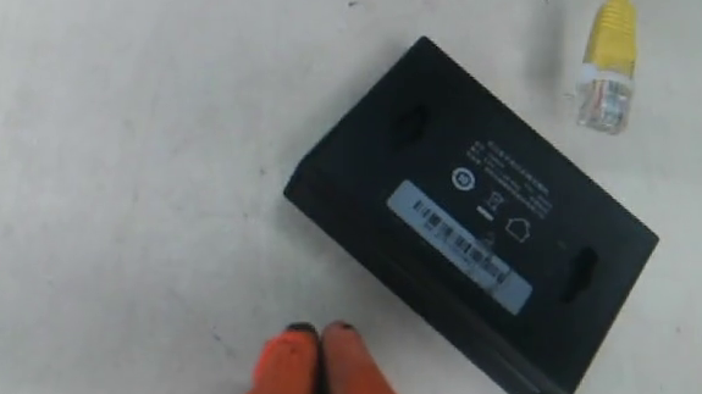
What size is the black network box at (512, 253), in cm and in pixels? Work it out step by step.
Actual size: about 7.7 cm
Opposite edges: (350, 111), (605, 334)
Apparent size = sqrt((605 - 350)^2 + (334 - 111)^2) = 339 px
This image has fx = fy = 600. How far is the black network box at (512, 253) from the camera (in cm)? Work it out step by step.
Depth = focal length * actual size / apparent size = 600 * 7.7 / 339 = 13.6 cm
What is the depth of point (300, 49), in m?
0.17
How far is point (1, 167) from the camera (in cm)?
14.3
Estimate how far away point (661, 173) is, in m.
0.19
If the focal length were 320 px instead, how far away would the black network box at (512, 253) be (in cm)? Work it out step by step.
Depth = focal length * actual size / apparent size = 320 * 7.7 / 339 = 7.3 cm
